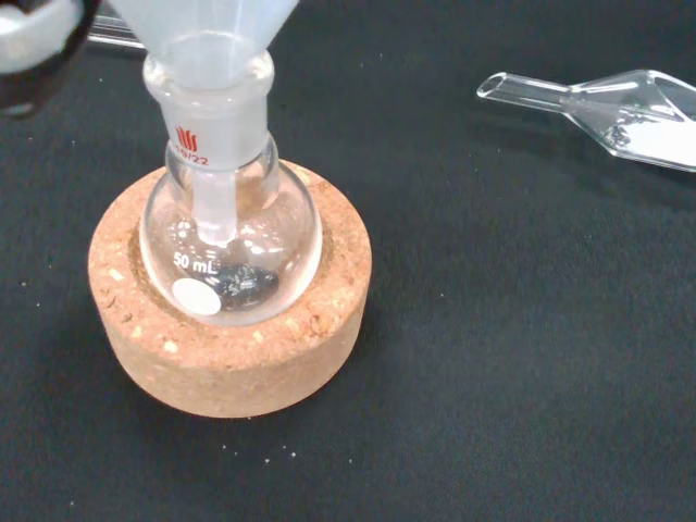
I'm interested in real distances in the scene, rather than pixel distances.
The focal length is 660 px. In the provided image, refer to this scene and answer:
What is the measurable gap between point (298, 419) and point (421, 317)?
54 mm

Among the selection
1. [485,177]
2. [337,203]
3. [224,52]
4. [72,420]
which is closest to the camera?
[224,52]

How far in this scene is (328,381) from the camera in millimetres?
199

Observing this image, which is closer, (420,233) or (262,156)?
(262,156)

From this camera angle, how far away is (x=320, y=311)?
17.7 centimetres

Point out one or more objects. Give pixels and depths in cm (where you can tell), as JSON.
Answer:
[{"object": "clear glass scoop", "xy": [609, 103]}, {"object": "round-bottom flask", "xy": [230, 245], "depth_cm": 16.8}]

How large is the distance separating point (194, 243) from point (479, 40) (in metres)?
0.210

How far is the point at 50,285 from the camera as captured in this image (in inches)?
8.23

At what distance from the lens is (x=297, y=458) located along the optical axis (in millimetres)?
183

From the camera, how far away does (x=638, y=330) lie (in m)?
0.223

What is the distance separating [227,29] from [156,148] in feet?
0.453

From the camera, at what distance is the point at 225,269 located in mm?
170

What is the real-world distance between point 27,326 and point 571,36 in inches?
10.95

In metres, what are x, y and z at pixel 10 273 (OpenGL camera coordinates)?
(-0.107, -0.004, -0.210)

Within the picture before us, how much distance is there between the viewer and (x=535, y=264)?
0.236 meters

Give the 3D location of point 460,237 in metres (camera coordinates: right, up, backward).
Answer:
(0.040, 0.009, -0.241)

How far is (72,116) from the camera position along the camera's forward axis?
0.845 ft

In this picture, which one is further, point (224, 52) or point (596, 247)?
point (596, 247)
